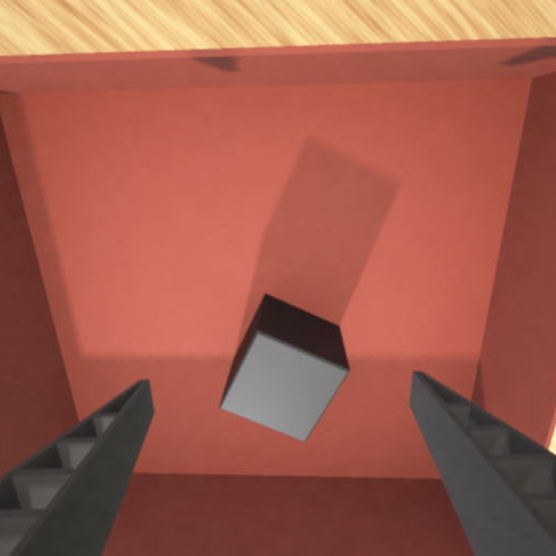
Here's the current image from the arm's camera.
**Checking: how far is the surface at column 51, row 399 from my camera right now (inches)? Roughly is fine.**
Estimated at 8 in.

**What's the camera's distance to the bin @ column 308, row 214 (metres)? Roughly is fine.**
It's about 0.18 m away.

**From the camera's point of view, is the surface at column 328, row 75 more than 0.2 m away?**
no

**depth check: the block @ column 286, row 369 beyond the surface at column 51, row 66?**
yes

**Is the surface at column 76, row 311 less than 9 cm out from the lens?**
no

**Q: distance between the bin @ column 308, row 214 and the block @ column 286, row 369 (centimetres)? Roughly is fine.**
It's about 7 cm.

